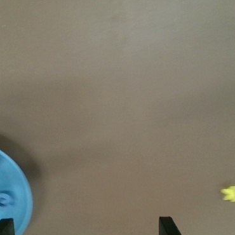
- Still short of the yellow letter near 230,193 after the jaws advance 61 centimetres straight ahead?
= no
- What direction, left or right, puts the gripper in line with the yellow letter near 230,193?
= right
